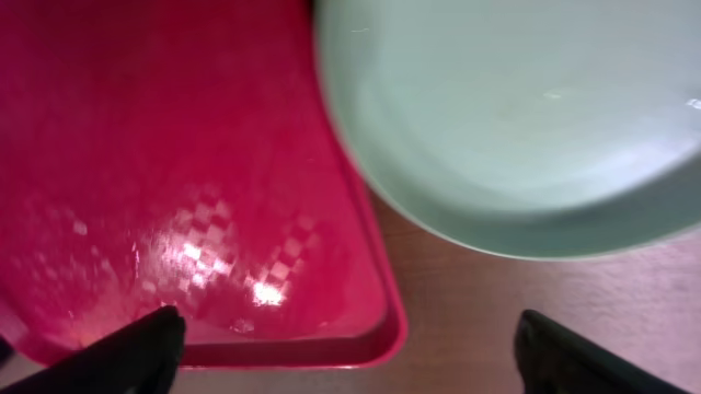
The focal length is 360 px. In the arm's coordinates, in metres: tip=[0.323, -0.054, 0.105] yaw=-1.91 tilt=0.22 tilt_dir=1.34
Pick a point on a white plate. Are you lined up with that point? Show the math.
White plate: pixel (515, 104)
Going straight down, the gripper lands at: (388, 190)
Gap right in the image ~ 0.052 m
Gap up in the image ~ 0.041 m
Image right, in the arm's axes = (cos(yaw), sin(yaw)) = (cos(-1.91), sin(-1.91)) = (-0.333, -0.943)
Image up, in the arm's axes = (-sin(yaw), cos(yaw)) = (0.943, -0.333)
Move = gap right * image right + gap up * image up = 0.052 * (-0.333, -0.943) + 0.041 * (0.943, -0.333) = (0.021, -0.063) m
Goal = tip + move = (0.323, -0.054) + (0.021, -0.063) = (0.344, -0.117) m
Length of the move = sqrt(0.021**2 + (-0.063)**2) = 0.066 m
Lined up (within 0.02 m)? 0.066 >= 0.02, so no
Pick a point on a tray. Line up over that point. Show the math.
Tray: pixel (183, 197)
Going straight down, the gripper lands at: (388, 190)
Gap right in the image ~ -0.137 m
Gap up in the image ~ -0.031 m
Image right, in the arm's axes = (cos(yaw), sin(yaw)) = (cos(-1.91), sin(-1.91)) = (-0.333, -0.943)
Image up, in the arm's axes = (-sin(yaw), cos(yaw)) = (0.943, -0.333)
Move = gap right * image right + gap up * image up = -0.137 * (-0.333, -0.943) + (-0.031) * (0.943, -0.333) = (0.016, 0.140) m
Goal = tip + move = (0.323, -0.054) + (0.016, 0.140) = (0.339, 0.086) m
Length of the move = sqrt(0.016**2 + 0.140**2) = 0.141 m
Already lined up (within 0.02 m)? 0.141 >= 0.02, so no
